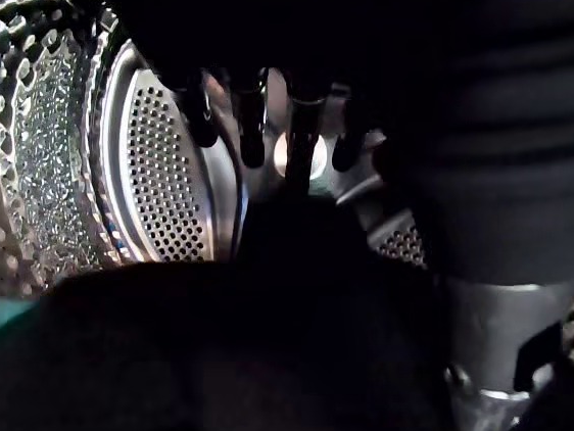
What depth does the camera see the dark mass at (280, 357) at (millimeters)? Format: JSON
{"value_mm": 80}
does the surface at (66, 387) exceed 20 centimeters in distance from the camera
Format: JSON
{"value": false}
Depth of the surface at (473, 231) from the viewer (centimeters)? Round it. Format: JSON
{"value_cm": 6}
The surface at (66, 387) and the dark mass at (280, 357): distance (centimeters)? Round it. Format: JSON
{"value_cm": 5}
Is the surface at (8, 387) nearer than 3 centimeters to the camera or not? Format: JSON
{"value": false}
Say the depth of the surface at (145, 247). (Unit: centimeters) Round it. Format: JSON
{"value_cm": 46}
